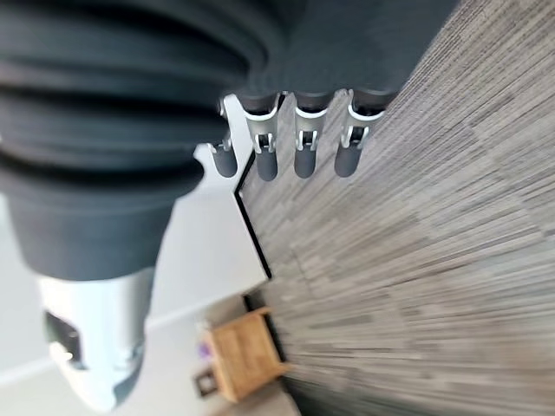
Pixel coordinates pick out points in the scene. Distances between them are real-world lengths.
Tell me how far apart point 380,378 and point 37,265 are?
1.129 m

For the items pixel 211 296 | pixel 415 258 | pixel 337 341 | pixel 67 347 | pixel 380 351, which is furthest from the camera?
pixel 211 296

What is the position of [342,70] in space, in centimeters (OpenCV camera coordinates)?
(3.2, -6.1, 11.0)

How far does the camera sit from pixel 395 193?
29.80 inches

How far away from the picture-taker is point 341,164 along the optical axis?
19.6 centimetres

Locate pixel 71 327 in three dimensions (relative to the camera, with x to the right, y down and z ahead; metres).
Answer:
(-0.069, 0.038, 0.098)

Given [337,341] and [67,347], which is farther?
[337,341]

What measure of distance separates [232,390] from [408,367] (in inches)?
33.90

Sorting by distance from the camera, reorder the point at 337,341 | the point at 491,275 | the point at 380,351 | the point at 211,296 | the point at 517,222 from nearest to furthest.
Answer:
the point at 517,222 → the point at 491,275 → the point at 380,351 → the point at 337,341 → the point at 211,296

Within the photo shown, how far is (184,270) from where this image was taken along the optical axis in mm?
1318

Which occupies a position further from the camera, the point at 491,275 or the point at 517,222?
the point at 491,275

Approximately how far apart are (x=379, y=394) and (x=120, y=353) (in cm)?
113.2

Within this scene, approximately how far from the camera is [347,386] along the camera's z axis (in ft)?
3.656

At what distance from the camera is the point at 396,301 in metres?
0.833

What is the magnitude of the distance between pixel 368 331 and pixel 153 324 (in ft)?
2.938

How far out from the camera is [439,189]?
26.07 inches

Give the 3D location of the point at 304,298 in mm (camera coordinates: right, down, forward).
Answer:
(183, 346, 1228)

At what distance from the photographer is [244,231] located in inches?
58.57

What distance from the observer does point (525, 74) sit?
487mm

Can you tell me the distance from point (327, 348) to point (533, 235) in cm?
85.9

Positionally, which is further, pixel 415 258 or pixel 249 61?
pixel 415 258

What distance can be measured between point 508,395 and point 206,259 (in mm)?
1156

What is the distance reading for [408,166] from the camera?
2.331ft
